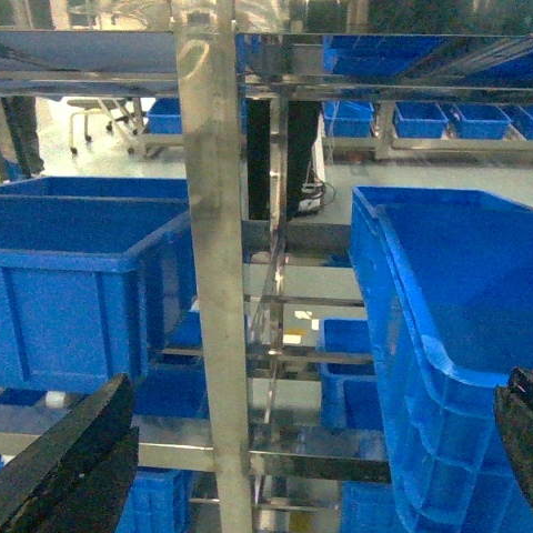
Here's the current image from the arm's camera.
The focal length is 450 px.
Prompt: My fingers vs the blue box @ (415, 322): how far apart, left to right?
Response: 3.8 inches right, roughly.

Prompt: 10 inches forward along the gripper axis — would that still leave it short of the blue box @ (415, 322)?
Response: no

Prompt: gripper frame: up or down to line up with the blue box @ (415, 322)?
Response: It's down in the gripper's frame.

